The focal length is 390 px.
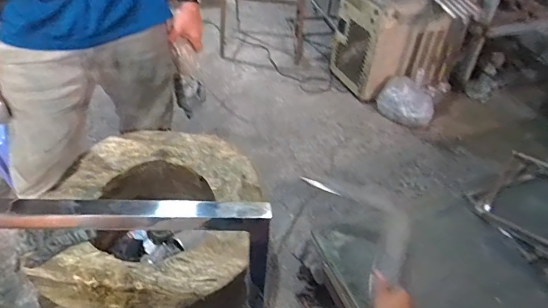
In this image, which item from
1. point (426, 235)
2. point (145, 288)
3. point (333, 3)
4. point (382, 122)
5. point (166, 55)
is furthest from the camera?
point (333, 3)

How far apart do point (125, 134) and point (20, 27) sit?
384mm

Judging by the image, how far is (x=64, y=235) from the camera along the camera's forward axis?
842 millimetres

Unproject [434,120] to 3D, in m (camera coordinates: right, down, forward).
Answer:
(0.748, -0.155, 1.828)

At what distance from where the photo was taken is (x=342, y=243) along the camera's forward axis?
42.86 inches

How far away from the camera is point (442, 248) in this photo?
3.697 feet

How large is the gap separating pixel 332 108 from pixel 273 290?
3.283ft

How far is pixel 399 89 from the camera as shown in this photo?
1794mm

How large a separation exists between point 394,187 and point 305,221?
0.411 meters

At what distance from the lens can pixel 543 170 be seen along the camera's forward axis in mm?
1284

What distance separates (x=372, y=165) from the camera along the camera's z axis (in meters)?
1.632

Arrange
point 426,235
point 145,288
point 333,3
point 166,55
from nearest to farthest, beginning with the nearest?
point 145,288 < point 166,55 < point 426,235 < point 333,3

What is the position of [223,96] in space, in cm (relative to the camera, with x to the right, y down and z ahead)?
(-25.0, -28.3, 193.0)

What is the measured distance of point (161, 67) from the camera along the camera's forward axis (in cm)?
102.5

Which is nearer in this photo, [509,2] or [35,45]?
[35,45]

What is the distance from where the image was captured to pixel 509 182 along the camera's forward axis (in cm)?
131.6

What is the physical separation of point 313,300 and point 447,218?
0.470 meters

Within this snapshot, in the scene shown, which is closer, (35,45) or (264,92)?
(35,45)

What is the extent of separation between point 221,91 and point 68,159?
1.131m

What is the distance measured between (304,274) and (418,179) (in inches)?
25.98

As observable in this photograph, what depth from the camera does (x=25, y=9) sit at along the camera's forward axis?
2.620 ft

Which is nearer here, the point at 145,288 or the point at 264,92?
the point at 145,288

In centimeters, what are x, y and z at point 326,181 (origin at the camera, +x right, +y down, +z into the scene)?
(13.3, 6.9, 99.3)
